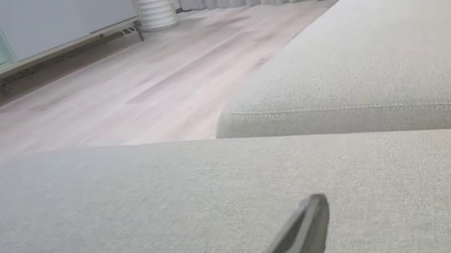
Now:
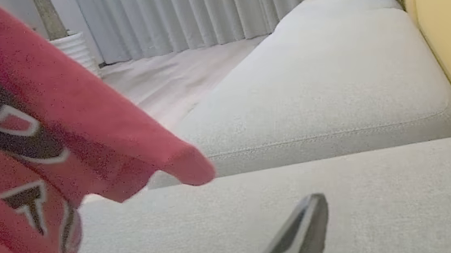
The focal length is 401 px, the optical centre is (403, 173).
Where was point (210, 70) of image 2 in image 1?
[279, 27]
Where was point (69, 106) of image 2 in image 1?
moved
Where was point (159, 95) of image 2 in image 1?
[229, 46]
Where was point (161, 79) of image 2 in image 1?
[232, 30]
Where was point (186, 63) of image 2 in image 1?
[257, 17]
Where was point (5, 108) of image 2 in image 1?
moved
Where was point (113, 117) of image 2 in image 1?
moved
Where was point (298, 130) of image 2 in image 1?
[374, 97]
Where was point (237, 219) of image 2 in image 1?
[314, 184]
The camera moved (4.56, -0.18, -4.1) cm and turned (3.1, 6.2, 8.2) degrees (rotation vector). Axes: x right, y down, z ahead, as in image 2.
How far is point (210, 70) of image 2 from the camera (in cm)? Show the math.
In image 1: (279, 27)
Lens distortion: small
With the camera's turn undone = (279, 27) rotated by (-3.1, -6.2, -8.2) degrees = (213, 68)
Parallax in x = 213 - 210 = 3 px, too small to triangulate
Estimated depth ≈ 276.7 cm
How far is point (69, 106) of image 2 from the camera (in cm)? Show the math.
In image 1: it moved, so can't triangulate
Estimated depth ≈ 18.5 cm
